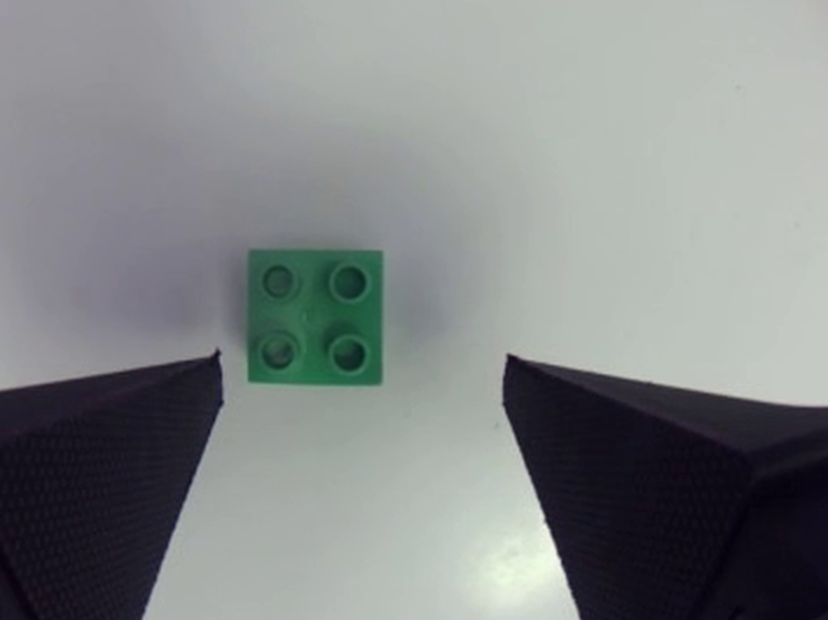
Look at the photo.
Question: Give me the range from the camera to the green four-stud plastic brick at pixel <316, 317>. Report lengths in meters. A rough figure will do. Return JSON.
Answer: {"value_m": 0.12}

Question: check: width of the green four-stud plastic brick at pixel <316, 317> < 0.08m? Return JSON.
Answer: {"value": true}

